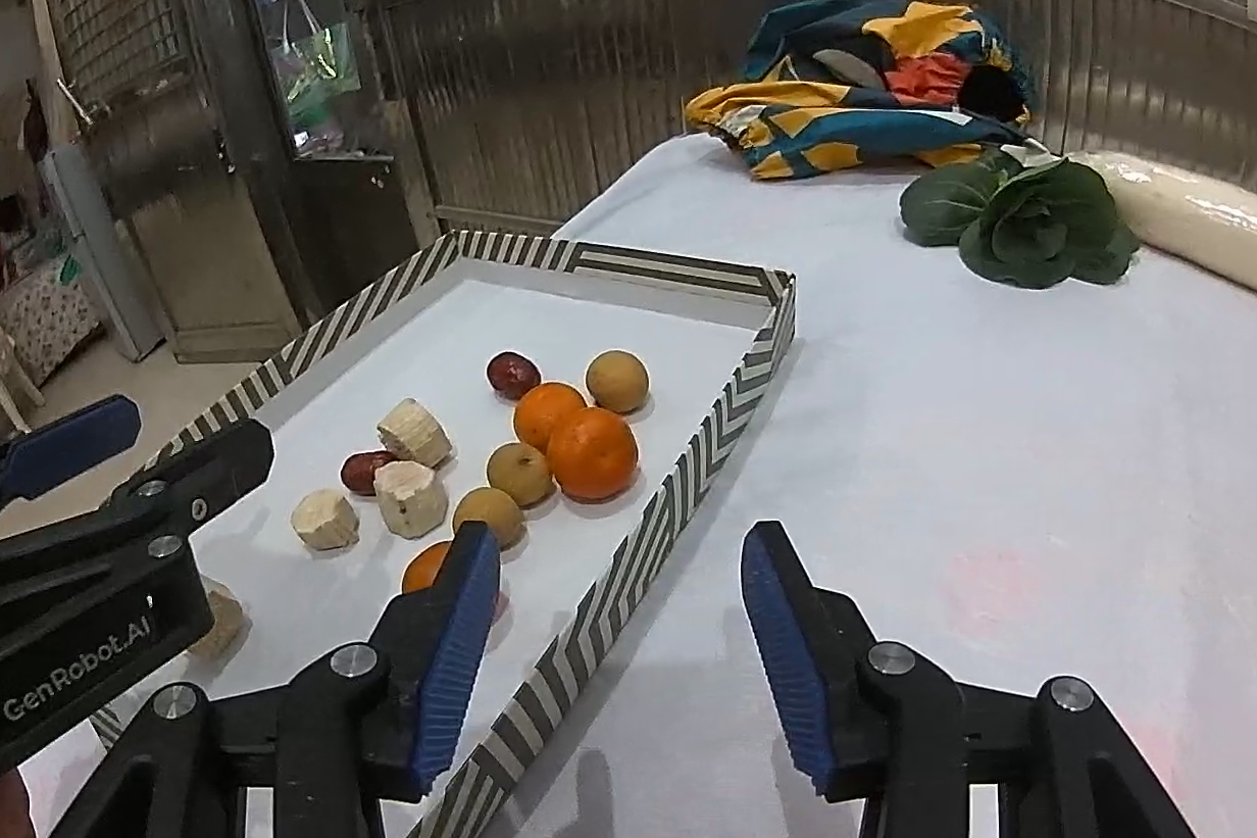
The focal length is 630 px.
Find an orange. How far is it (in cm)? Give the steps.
Position in the image: (591, 445)
Opposite edges: (574, 412), (611, 495)
Apparent span = sqrt((611 - 574)**2 + (495 - 412)**2) = 91 px
Physical span ~ 3.3 cm
Depth = focal length * physical span / apparent span = 630 * 3.3 / 91 = 22.8 cm
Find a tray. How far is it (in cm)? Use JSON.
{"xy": [709, 330], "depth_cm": 31.4}
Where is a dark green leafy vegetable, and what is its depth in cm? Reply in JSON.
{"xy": [1050, 224], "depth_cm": 32.9}
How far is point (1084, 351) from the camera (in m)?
0.263
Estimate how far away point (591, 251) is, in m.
0.347
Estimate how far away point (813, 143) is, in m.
0.450
